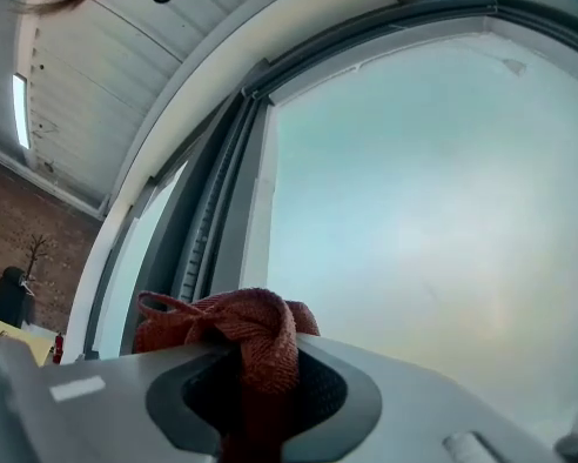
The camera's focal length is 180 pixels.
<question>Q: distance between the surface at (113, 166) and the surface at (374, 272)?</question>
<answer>2992 mm</answer>
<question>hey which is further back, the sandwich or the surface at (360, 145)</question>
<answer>I don't see a sandwich.</answer>
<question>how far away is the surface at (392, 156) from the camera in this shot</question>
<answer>208 mm</answer>
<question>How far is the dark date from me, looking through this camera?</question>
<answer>The camera can't see the dark date from here.</answer>
